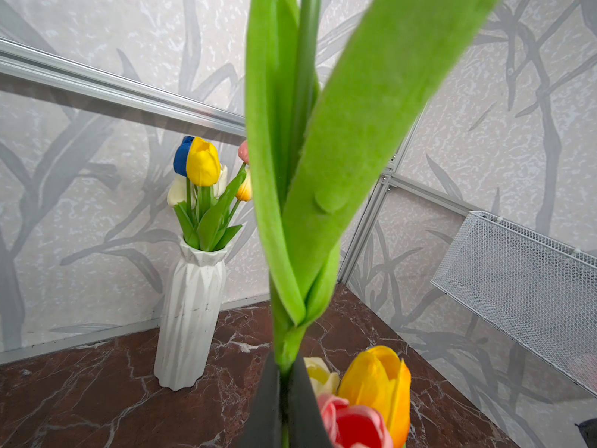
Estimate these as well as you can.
Question: Say the depth of point (490, 291).
Answer: 0.614 metres

Question: From this vantage point, how far off is point (527, 112)?
Answer: 0.582 metres

Question: What's the camera's distance to point (6, 68)?
Answer: 0.238 metres

Question: Okay, point (146, 61) versus point (498, 280): which one's closer to the camera?
Answer: point (146, 61)

Question: i need the depth for point (289, 282)
Answer: 0.065 metres

Question: Please estimate how far point (289, 282) lies from point (490, 291).
Answer: 0.725 metres

